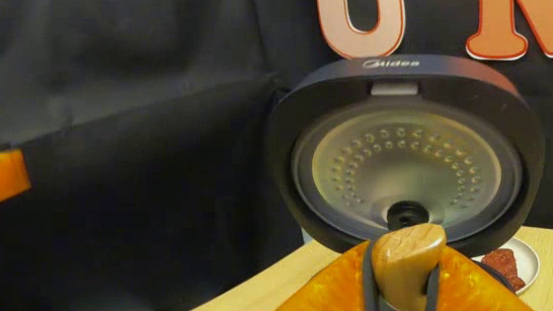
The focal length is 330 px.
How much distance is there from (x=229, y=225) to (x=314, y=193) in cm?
75.3

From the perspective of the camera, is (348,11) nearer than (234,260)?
Yes

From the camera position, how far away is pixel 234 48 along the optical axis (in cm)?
91.4

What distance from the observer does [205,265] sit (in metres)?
0.968

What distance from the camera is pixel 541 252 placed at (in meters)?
0.407

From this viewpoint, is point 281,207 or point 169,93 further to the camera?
point 281,207

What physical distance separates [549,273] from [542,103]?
355mm

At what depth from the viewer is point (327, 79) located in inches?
8.09

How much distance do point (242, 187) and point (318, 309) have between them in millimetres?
927

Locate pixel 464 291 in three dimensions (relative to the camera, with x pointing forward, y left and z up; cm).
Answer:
(8.8, -5.7, -5.7)

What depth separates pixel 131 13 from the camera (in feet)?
2.296

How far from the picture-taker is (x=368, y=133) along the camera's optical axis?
0.243 meters

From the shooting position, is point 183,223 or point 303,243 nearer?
point 183,223

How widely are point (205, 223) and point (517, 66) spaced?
3.023 ft

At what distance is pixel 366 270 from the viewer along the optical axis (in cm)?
11.8

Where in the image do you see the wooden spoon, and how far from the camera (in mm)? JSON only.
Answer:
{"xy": [405, 252], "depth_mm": 111}

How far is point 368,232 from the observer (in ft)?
1.039

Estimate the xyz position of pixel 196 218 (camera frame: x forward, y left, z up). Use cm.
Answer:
(92.3, 24.5, -21.1)

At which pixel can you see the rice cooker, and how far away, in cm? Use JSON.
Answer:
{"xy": [408, 151], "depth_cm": 24.1}
